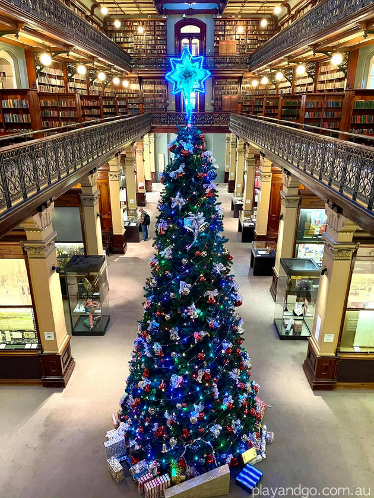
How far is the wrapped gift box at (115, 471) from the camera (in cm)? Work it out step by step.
Edge pixels: (110, 457), (121, 480)
Physical size ≈ 34.9 cm
Size in pixels = √((121 − 110)² + (480 − 457)²) = 25 px
Focal length ≈ 370 px
Depth = focal length × physical size / size in pixels = 370 × 34.9 / 25 = 516.5 cm
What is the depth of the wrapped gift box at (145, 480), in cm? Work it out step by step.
Edge pixels: (151, 473), (139, 493)
Physical size ≈ 30.8 cm
Size in pixels = √((151 − 139)² + (493 − 473)²) = 23 px
Depth = focal length × physical size / size in pixels = 370 × 30.8 / 23 = 495.5 cm
